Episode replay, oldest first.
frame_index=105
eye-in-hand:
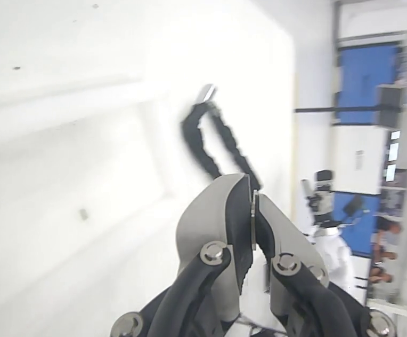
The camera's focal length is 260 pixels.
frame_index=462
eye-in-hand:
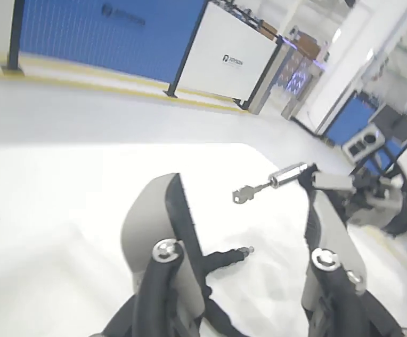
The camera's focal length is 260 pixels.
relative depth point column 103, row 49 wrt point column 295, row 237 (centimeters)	177
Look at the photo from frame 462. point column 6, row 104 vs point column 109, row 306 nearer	point column 109, row 306
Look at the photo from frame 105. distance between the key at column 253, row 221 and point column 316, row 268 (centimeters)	4
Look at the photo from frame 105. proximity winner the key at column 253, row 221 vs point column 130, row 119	key at column 253, row 221
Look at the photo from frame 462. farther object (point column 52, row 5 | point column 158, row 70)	point column 158, row 70
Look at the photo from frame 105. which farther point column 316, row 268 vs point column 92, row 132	point column 92, row 132
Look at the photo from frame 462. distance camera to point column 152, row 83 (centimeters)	275
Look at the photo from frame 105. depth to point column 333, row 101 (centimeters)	388
